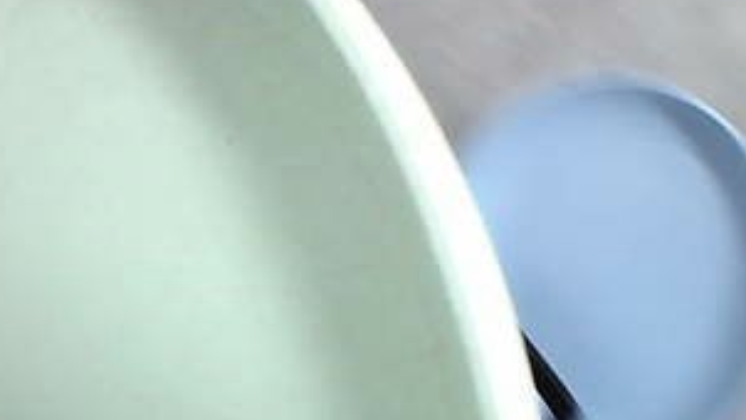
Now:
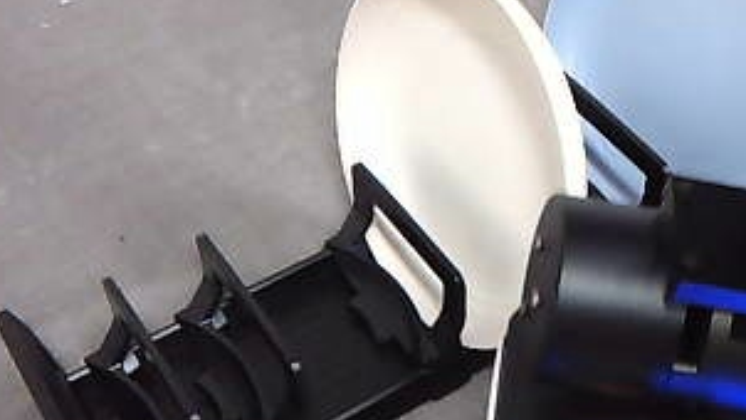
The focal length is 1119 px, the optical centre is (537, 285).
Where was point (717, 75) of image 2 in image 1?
[646, 304]
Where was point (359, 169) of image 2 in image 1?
hidden
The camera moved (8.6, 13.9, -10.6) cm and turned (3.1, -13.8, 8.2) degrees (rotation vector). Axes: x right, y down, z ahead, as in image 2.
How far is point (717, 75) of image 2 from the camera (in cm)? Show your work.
In image 1: (646, 304)
Lens distortion: small
Without the rotation = (646, 304) rotated by (-3.1, 13.8, -8.2) degrees = (936, 331)
Disparity in y = 331 - 75 = 256 px
Pixels from centre = 331 - 285 = 46 px
Depth = (focal length × move down - pixels from centre × move ahead) / disparity = (1119 × 13.9 - 46 × (-10.6)) / 256 = (15554.1 - (-487.6)) / 256 = 16041.7 / 256 = 62.7 cm
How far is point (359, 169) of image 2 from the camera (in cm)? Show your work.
In image 1: hidden, so can't triangulate
Estimated depth ≈ 60.5 cm
